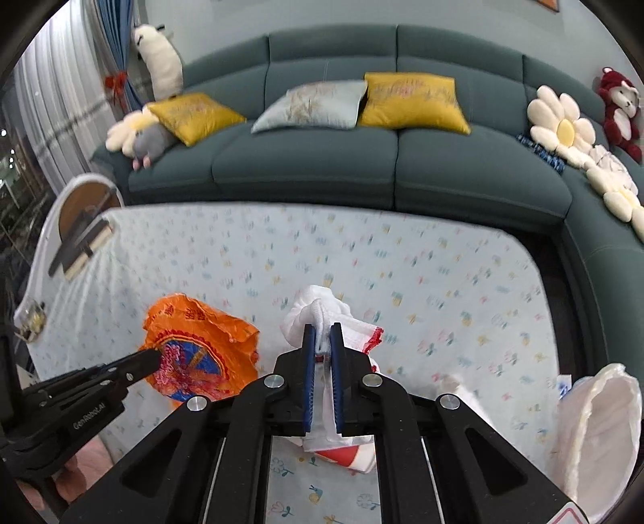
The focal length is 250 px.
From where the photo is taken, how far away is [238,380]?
0.181 m

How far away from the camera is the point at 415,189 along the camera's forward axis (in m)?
0.721

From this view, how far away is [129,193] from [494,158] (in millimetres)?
1748

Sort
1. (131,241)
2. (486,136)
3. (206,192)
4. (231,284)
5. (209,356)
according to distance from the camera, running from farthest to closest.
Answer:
(206,192) → (486,136) → (131,241) → (231,284) → (209,356)

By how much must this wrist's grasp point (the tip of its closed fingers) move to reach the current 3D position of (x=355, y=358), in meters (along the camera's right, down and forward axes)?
(0.012, -0.001, -0.033)

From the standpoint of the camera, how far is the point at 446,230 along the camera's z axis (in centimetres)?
38.4

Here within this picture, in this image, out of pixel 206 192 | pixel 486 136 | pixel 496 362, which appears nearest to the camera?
pixel 496 362

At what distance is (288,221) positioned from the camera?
440mm

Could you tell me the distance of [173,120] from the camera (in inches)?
35.22

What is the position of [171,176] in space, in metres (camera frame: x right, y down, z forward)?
(-0.689, -0.429, 0.922)

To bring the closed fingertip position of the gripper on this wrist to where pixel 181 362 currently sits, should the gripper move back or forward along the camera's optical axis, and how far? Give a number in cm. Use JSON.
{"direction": "forward", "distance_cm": 3.8}

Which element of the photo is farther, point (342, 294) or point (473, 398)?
point (342, 294)

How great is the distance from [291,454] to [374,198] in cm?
77.0

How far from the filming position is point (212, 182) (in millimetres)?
903

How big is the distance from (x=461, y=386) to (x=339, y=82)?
1.179 meters

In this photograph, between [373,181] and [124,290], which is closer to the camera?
[124,290]

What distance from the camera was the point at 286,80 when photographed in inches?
40.85

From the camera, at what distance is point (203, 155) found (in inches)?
35.47

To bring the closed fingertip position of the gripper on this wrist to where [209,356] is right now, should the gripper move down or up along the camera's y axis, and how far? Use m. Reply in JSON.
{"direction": "down", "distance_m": 0.031}

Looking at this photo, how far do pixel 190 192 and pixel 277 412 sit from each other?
3.705 feet

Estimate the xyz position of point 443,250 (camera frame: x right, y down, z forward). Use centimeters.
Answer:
(18.7, -3.3, 35.8)

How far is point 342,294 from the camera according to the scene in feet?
1.083

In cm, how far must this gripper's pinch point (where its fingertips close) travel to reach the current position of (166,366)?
14.0

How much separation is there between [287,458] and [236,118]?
1466 millimetres

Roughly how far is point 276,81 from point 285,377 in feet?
4.778

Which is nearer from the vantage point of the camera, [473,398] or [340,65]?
[473,398]

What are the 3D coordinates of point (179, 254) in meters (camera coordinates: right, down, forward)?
(-0.274, -0.032, 0.419)
